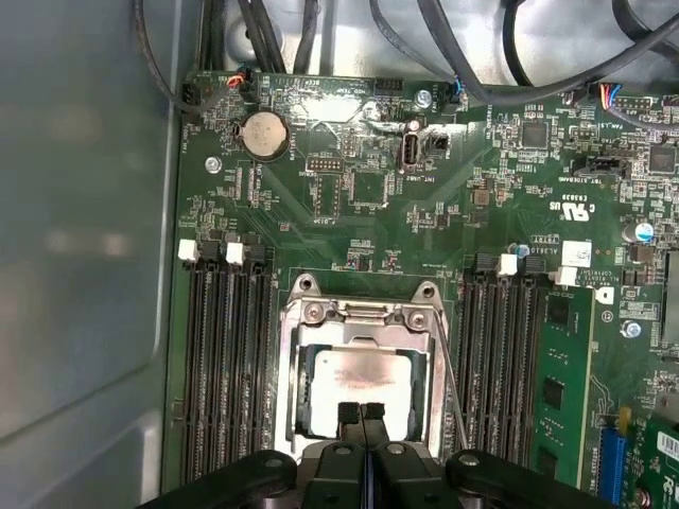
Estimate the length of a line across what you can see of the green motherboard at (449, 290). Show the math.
Real size ≈ 22.4 cm
Edge pixels: (173, 280), (665, 298)
Size in the image = √((665 − 173)² + (298 − 280)²) = 492 px
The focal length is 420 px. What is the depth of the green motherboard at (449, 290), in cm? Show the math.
Distance from the camera = focal length × real size ÷ size in the image = 420 × 22.4 ÷ 492 = 19.1 cm
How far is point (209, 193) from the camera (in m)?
0.194
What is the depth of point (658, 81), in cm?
19.9
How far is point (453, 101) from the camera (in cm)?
18.0
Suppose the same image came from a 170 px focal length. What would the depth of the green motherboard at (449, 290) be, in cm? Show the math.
Distance from the camera = focal length × real size ÷ size in the image = 170 × 22.4 ÷ 492 = 7.7 cm
